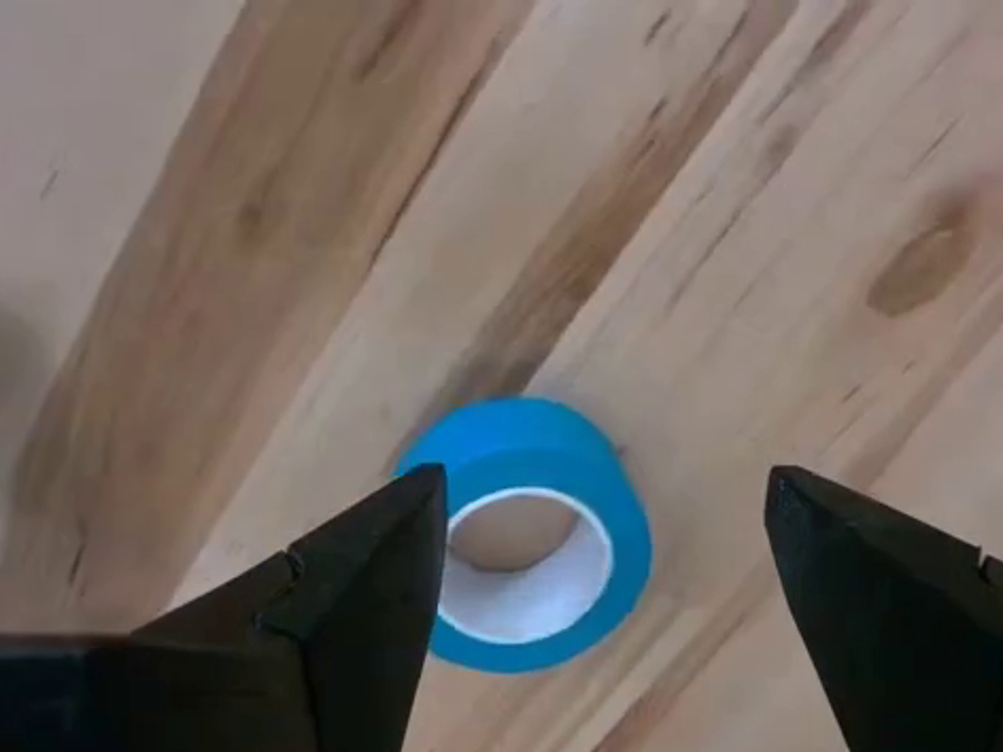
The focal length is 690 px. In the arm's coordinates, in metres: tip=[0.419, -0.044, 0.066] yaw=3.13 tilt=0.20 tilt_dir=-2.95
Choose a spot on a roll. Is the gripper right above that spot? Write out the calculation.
Roll: pixel (523, 534)
Where the gripper would land: (547, 409)
Gap right in the picture ≈ -0.004 m
Gap up in the picture ≈ -0.039 m
Picture right, in the arm's axes = (cos(yaw), sin(yaw)) = (cos(3.13), sin(3.13)) = (-1.000, 0.012)
Picture up, in the arm's axes = (-sin(yaw), cos(yaw)) = (-0.012, -1.000)
Move = gap right × picture right + gap up × picture up = -0.004 × (-1.000, 0.012) + (-0.039) × (-0.012, -1.000) = (0.004, 0.039) m
Target = tip + move = (0.419, -0.044) + (0.004, 0.039) = (0.423, -0.005) m
Length of the move = √(0.004² + 0.039²) = 0.039 m
Lined up (within 0.02 m)? 0.039 ≥ 0.02, so no
